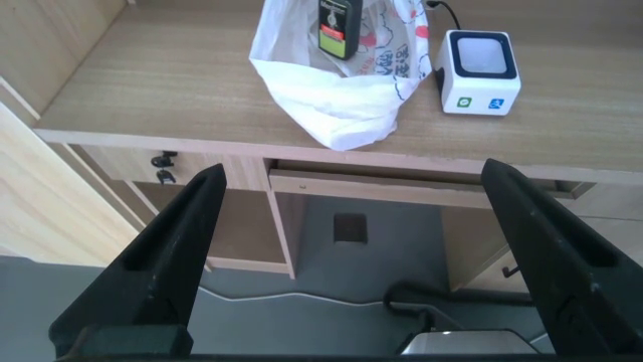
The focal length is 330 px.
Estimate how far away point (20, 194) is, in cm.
66.2
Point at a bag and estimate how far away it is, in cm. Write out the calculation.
Pixel: (343, 97)
Edge pixels: (259, 75), (427, 75)
Size in pixels = 427 - 259 = 168 px
Physical size: about 21.9 cm
Distance = focal length * physical size / size in pixels = 330 * 21.9 / 168 = 43.0 cm
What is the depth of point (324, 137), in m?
0.434
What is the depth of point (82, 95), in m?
0.505
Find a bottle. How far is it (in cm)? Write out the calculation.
Pixel: (334, 16)
Edge pixels: (318, 30), (359, 30)
Size in pixels = 359 - 318 = 41 px
Physical size: about 6.5 cm
Distance = focal length * physical size / size in pixels = 330 * 6.5 / 41 = 52.3 cm
